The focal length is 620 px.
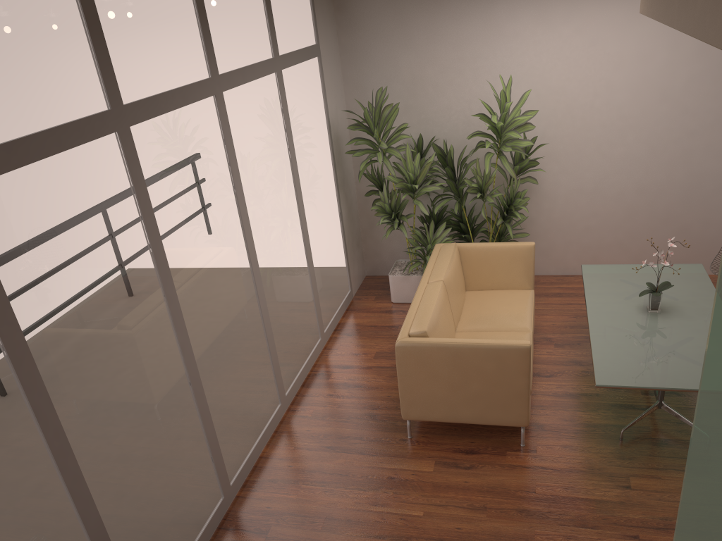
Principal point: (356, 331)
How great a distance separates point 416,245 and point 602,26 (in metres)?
2.48

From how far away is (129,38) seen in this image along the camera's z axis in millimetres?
2964

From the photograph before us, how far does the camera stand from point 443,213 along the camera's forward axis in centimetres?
625

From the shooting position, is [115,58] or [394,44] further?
[394,44]

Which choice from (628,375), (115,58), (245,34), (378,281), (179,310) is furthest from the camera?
(378,281)

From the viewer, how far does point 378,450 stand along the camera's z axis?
14.3ft

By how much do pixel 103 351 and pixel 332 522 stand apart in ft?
5.83

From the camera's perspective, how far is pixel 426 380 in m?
4.16

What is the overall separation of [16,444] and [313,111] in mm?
3896

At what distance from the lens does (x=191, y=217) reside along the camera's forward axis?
3523 mm

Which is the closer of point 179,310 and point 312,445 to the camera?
point 179,310

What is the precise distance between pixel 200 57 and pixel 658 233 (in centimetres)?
462

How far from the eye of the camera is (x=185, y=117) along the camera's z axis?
3446 millimetres

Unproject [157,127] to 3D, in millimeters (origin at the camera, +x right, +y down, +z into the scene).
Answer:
(-1020, -1047, 3195)

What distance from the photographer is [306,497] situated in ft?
13.3

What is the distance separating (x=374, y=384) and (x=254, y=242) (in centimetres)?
158

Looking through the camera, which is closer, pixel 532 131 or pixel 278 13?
pixel 278 13

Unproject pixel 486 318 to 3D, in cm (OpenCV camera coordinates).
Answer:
(104, -10, 501)

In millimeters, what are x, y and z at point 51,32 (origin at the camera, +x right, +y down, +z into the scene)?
(-1222, -1195, 2493)

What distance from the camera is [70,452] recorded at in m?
2.64

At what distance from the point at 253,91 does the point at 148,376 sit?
86.0 inches

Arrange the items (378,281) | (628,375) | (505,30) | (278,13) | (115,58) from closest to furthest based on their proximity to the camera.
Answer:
1. (115,58)
2. (628,375)
3. (278,13)
4. (505,30)
5. (378,281)

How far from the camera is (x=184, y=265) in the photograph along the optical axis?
3.46 m
